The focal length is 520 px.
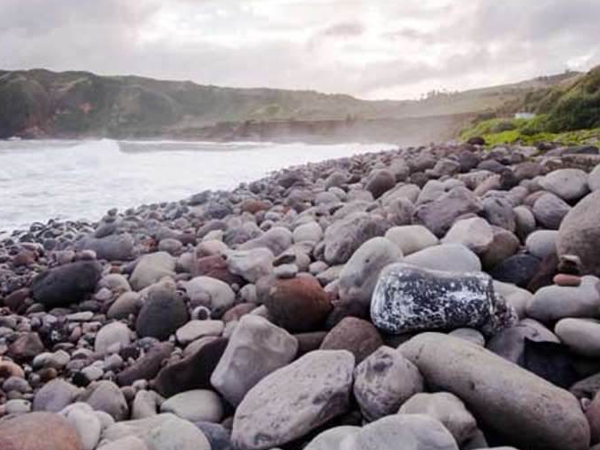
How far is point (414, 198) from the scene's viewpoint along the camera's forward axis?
5.62 metres

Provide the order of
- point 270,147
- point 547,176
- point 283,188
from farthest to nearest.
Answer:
point 270,147 → point 283,188 → point 547,176

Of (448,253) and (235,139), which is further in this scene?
(235,139)

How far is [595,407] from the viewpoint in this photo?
2259 mm

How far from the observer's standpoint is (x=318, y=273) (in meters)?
4.02

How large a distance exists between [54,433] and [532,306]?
7.78 feet

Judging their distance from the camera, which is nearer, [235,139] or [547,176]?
[547,176]

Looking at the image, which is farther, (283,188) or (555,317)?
(283,188)

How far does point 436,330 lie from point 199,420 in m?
1.26

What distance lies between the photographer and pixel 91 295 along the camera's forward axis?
444 centimetres

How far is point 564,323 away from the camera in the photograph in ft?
8.85

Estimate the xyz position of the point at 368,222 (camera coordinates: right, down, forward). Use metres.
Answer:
(0.53, -0.03, 4.25)

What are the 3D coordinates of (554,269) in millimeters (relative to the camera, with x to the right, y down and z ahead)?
(1445, 244, 3204)

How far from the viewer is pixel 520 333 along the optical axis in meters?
2.70

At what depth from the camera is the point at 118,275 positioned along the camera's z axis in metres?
4.76

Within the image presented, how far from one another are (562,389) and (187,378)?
181 centimetres

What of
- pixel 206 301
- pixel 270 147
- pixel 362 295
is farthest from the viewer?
pixel 270 147

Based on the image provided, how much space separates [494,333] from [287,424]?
3.75ft

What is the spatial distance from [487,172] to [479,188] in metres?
0.83

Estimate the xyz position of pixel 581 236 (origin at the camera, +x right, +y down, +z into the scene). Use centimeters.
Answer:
(155, 5, 310)

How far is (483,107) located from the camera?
161 ft

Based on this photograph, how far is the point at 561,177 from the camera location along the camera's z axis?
15.3 ft

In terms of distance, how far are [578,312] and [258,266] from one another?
2.28 metres
